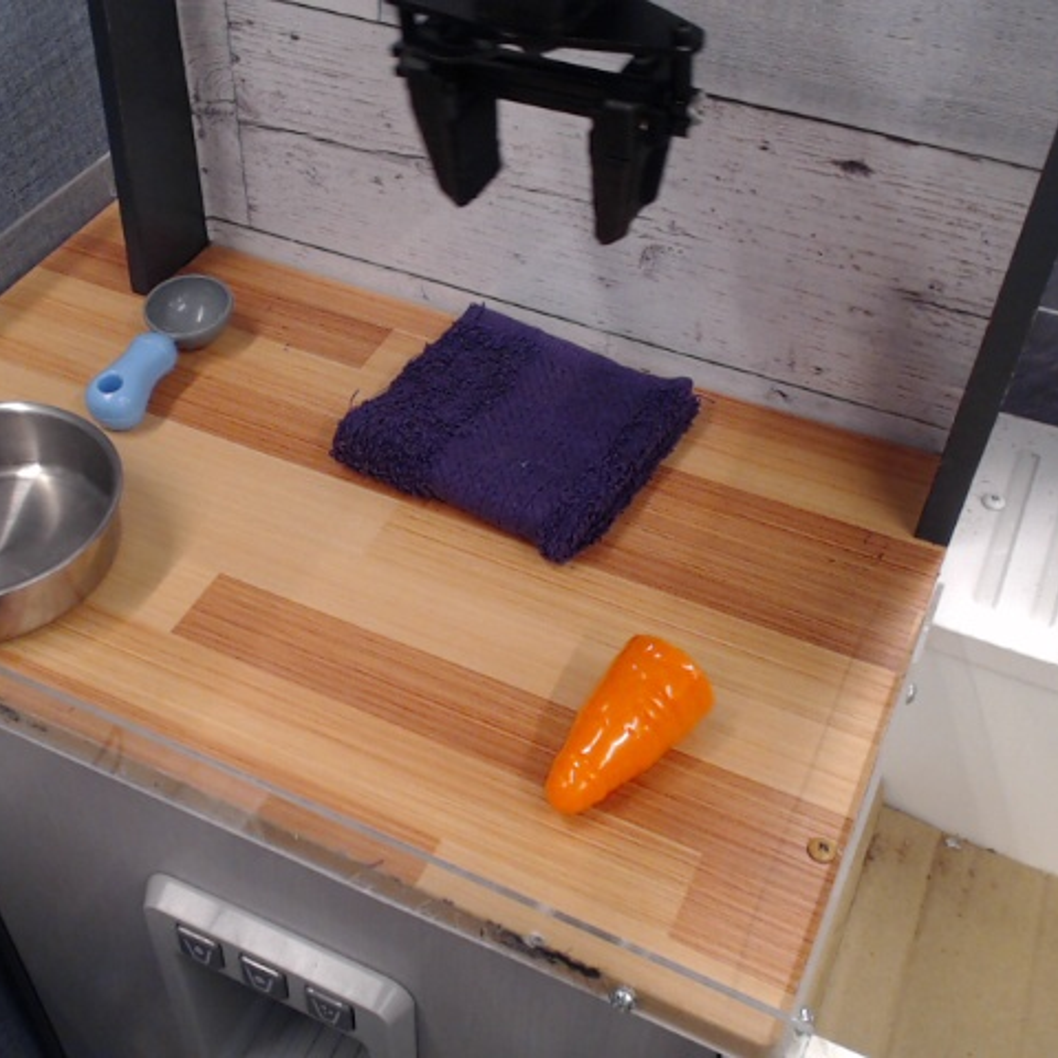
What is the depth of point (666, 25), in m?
0.38
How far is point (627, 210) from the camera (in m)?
0.41
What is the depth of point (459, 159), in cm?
43.6
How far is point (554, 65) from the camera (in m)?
0.41
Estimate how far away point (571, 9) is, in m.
0.38
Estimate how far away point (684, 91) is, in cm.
38.6
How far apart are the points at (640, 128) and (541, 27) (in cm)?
4.0
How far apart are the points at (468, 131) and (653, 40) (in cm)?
8.1
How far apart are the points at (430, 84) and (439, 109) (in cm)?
0.8
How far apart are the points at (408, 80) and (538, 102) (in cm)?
4.2
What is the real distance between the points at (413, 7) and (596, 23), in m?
0.06
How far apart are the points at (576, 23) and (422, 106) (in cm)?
6.0
